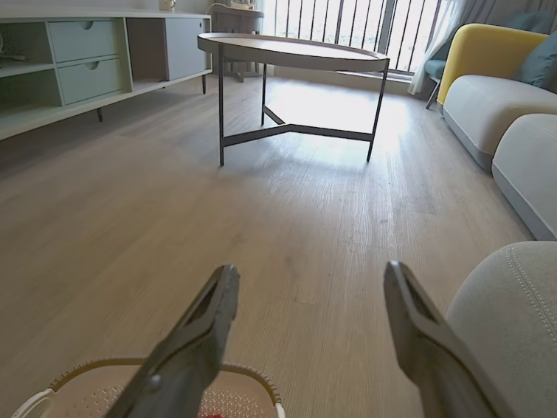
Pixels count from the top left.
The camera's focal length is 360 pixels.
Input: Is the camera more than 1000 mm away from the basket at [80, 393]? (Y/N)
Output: N
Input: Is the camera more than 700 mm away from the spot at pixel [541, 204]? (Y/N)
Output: Y
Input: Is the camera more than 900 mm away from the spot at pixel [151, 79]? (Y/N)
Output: Y
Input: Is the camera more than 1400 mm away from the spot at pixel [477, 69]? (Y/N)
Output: Y
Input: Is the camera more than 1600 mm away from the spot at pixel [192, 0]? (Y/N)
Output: Y
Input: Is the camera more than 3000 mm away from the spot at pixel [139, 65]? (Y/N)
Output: N
